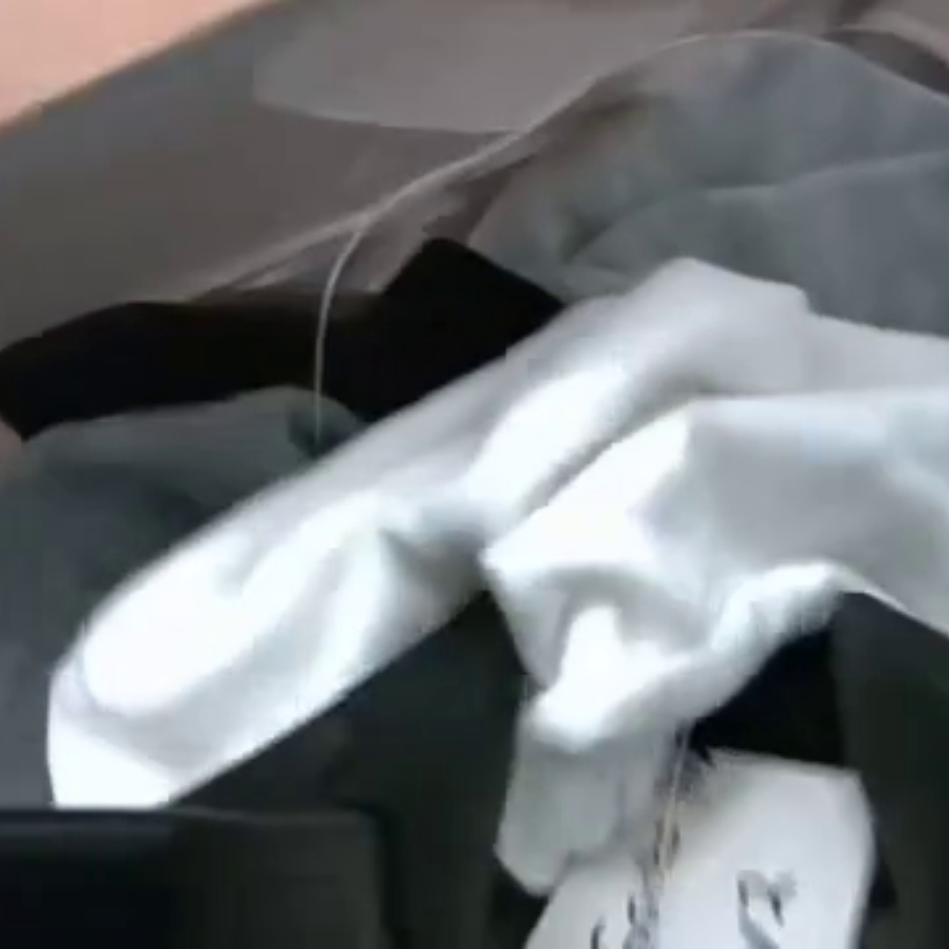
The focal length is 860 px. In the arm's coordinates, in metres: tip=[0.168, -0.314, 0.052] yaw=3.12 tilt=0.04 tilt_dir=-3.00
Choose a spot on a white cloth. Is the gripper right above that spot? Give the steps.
White cloth: pixel (749, 502)
Going straight down, the gripper lands at: (675, 630)
Gap right in the picture ≈ 0.009 m
Gap up in the picture ≈ 0.018 m
Picture right, in the arm's axes = (cos(yaw), sin(yaw)) = (cos(3.12), sin(3.12)) = (-1.000, 0.022)
Picture up, in the arm's axes = (-sin(yaw), cos(yaw)) = (-0.022, -1.000)
Move = gap right × picture right + gap up × picture up = 0.009 × (-1.000, 0.022) + 0.018 × (-0.022, -1.000) = (-0.009, -0.018) m
Target = tip + move = (0.168, -0.314) + (-0.009, -0.018) = (0.159, -0.332) m
Distance to move = √((-0.009)² + (-0.018)²) = 0.02012 m
Lined up (within 0.02 m)? 0.02012 ≥ 0.02, so no
